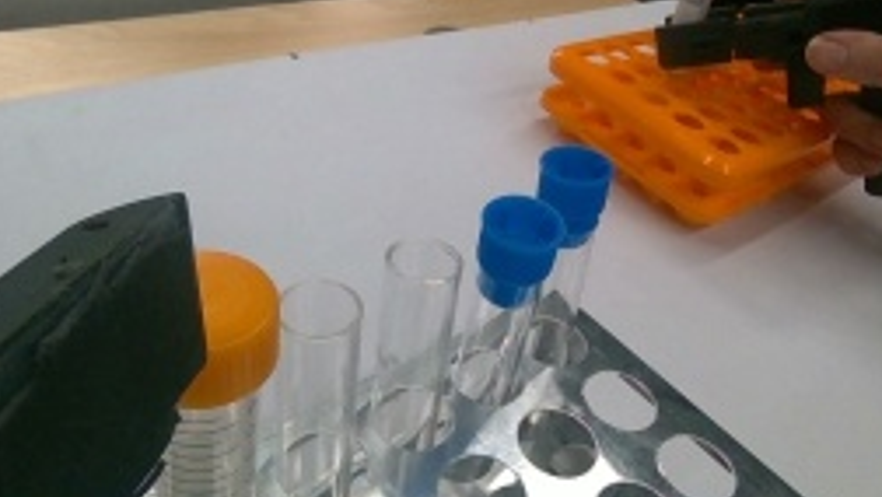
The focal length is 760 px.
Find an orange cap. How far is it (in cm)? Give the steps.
Location: (239, 288)
Edge pixels: (228, 401), (241, 262)
Apparent size = √((241 − 228)² + (401 − 262)²) = 140 px
True size ≈ 2.0 cm
Distance from the camera = focal length × true size ÷ apparent size = 760 × 2.0 ÷ 140 = 10.9 cm
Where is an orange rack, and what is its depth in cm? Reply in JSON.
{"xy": [701, 134], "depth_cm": 37.4}
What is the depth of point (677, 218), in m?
0.399
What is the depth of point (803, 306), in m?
0.364
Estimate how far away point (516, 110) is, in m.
0.450
